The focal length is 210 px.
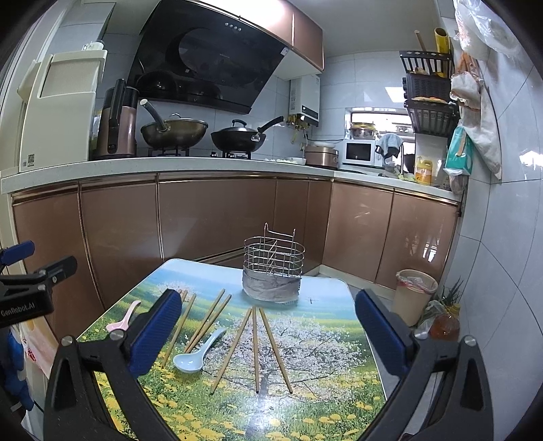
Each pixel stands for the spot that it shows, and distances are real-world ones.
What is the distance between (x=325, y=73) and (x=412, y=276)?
81.21 inches

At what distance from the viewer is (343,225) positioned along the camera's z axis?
4.545 ft

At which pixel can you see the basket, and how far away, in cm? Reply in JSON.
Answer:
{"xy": [274, 267], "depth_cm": 49.7}

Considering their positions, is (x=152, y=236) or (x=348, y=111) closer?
(x=152, y=236)

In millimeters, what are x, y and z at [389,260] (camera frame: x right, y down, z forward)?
(781, 205, 1185)

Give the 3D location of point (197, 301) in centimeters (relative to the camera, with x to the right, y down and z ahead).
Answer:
(-17.6, 17.9, 46.5)

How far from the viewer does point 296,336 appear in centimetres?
38.0

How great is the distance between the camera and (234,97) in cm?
116.6

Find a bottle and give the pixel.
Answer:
[444, 325]

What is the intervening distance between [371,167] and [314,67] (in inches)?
38.73

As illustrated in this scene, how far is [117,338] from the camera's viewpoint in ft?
0.201

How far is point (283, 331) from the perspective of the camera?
394 millimetres

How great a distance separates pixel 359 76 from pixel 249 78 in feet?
3.978

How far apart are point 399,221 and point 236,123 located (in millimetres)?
1141

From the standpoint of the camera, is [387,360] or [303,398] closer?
[387,360]

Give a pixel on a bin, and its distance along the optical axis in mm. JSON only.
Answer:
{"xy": [414, 291], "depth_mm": 868}

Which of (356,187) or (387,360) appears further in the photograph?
(356,187)

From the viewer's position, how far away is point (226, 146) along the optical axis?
105.3 centimetres

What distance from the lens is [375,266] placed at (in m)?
1.257

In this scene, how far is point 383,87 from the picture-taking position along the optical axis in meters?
1.375
